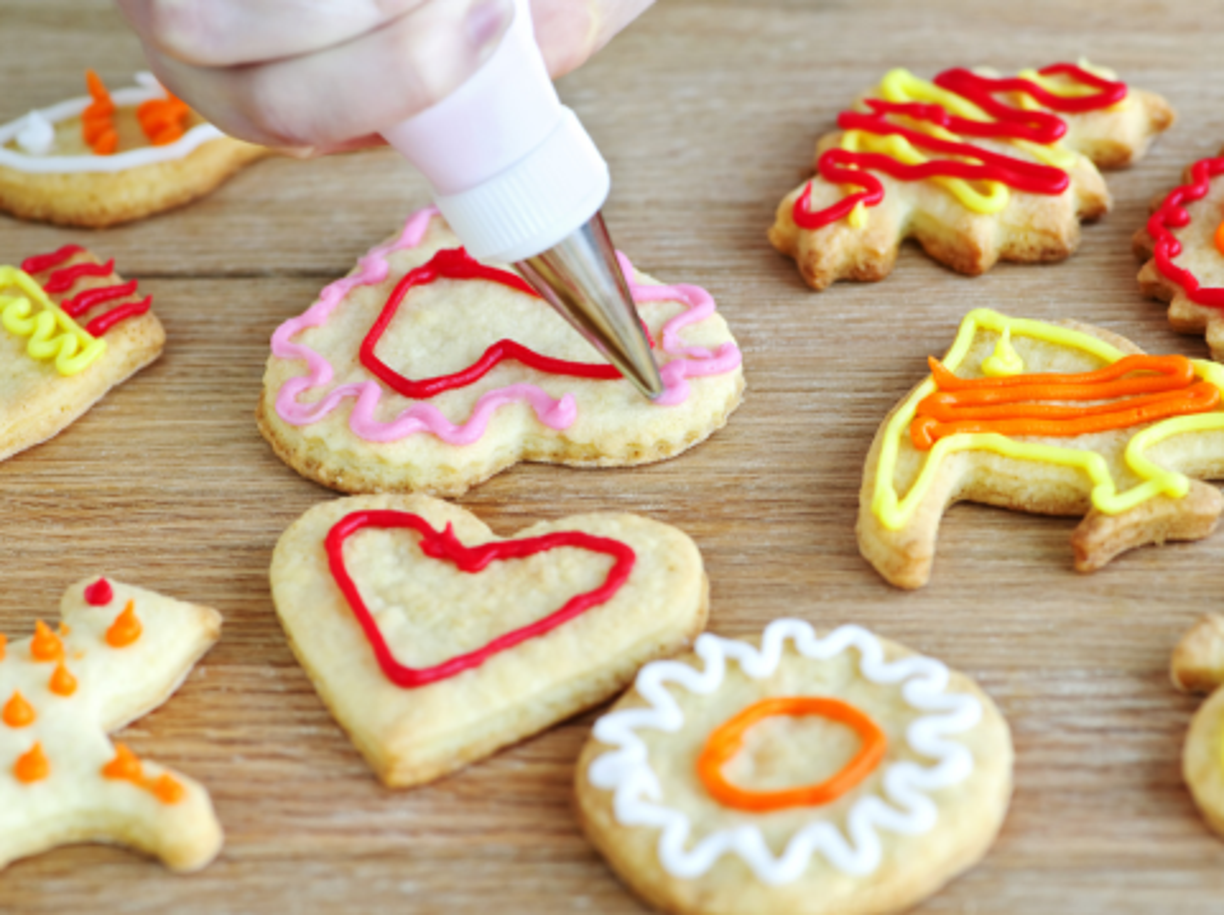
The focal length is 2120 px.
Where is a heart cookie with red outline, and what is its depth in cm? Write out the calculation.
Pixel: (475, 623)
Endpoints: (286, 633), (705, 602)
Size in the image = sqrt((705 - 286)^2 + (633 - 602)^2) = 420 px
True size: about 6.2 cm
Distance = focal length * true size / size in the image = 2120 * 6.2 / 420 = 31.3 cm
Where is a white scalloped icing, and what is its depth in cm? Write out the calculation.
Pixel: (817, 834)
Endpoints: (587, 773), (965, 748)
Size in the image = sqrt((965 - 587)^2 + (773 - 748)^2) = 379 px
True size: about 5.2 cm
Distance = focal length * true size / size in the image = 2120 * 5.2 / 379 = 29.1 cm
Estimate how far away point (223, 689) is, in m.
0.318
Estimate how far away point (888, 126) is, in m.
0.396
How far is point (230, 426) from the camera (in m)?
0.362
